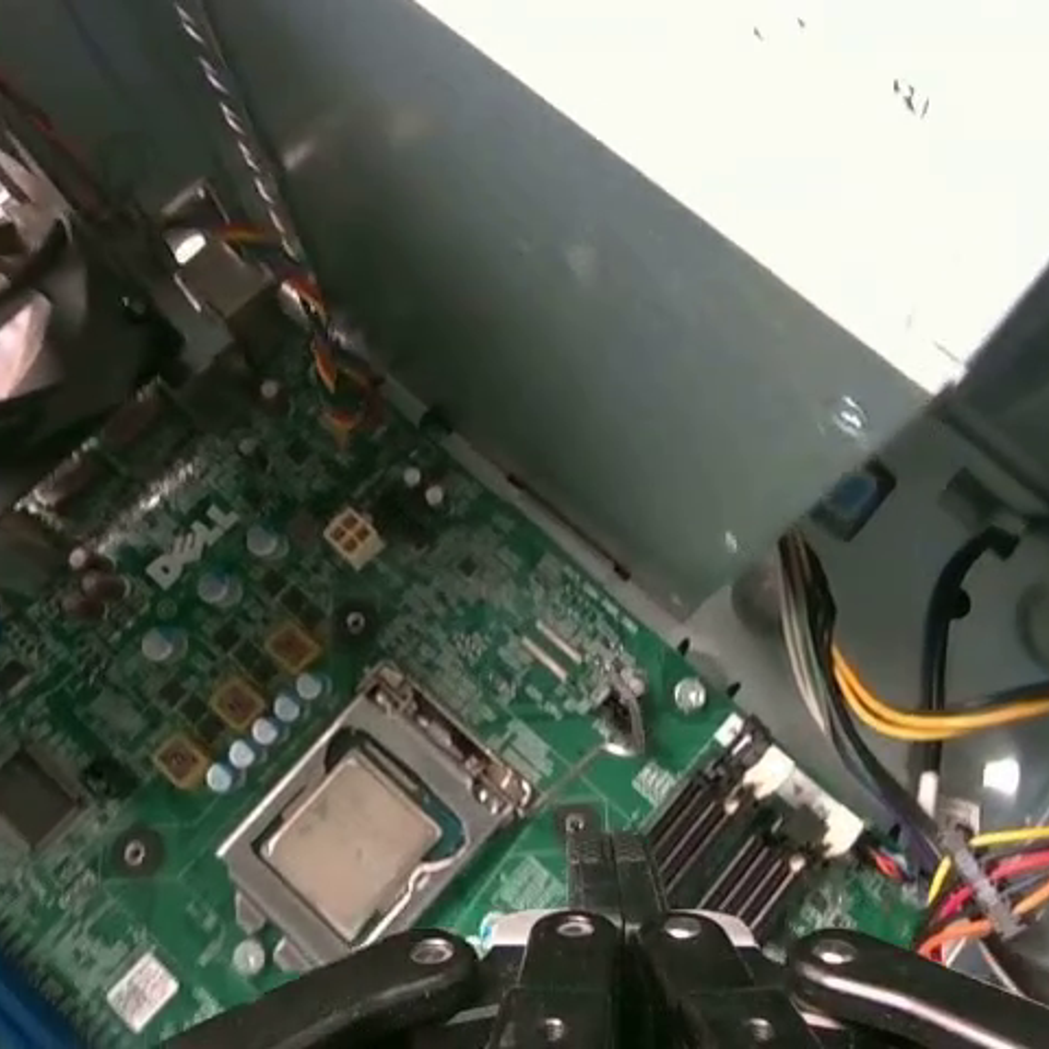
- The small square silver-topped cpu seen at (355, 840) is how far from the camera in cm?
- 19.3 centimetres
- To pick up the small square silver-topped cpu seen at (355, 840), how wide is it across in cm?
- 3.1 centimetres
